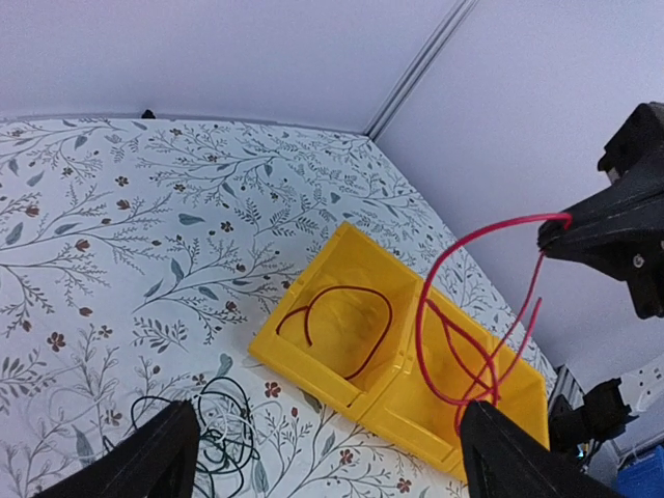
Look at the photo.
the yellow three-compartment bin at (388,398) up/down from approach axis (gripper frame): 6.5 inches down
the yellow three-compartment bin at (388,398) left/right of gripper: right
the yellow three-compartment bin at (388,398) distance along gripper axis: 5.7 inches
